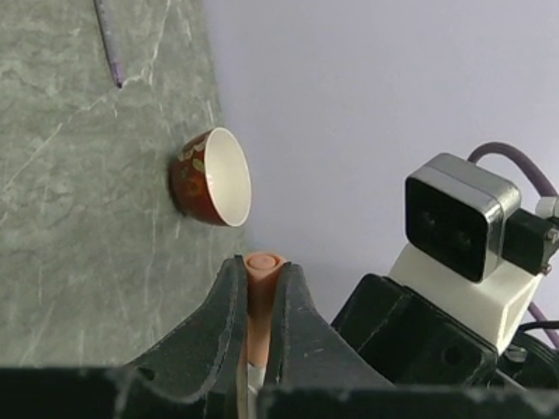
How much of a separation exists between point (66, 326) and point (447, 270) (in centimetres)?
33.7

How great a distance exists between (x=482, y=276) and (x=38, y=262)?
348 mm

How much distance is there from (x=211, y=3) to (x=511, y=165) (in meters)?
0.50

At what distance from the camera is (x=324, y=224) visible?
2.709 feet

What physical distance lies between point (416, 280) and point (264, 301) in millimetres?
142

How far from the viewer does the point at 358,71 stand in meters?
0.78

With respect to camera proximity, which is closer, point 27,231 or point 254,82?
point 27,231

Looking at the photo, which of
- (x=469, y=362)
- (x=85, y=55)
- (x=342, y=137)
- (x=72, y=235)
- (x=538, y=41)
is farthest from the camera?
(x=342, y=137)

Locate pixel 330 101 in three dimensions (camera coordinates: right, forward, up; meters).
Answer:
(0.074, 0.800, 0.157)

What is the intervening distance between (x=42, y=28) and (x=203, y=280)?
332mm

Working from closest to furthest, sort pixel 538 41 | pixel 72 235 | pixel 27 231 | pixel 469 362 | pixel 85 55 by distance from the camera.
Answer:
pixel 469 362
pixel 27 231
pixel 72 235
pixel 85 55
pixel 538 41

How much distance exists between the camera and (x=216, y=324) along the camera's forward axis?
0.329ft

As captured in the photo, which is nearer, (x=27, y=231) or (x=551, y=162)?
(x=27, y=231)

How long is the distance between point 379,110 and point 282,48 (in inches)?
6.78

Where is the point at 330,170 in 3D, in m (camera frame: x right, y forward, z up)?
(0.075, 0.812, 0.057)

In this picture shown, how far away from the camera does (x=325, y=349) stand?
0.289ft

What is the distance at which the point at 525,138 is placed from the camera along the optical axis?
0.72m

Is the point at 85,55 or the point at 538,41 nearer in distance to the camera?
the point at 85,55

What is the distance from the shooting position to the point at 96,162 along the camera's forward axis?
52.0cm

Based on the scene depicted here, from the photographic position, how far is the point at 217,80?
2.795 feet

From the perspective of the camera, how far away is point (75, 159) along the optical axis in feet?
1.62

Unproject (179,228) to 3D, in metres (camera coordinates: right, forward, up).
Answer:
(-0.116, 0.644, -0.022)

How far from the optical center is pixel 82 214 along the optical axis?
1.615 ft
